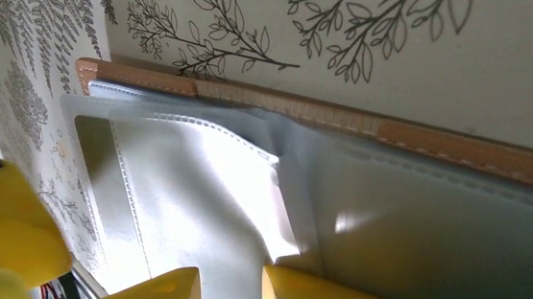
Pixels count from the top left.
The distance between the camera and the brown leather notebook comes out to 0.051 m.
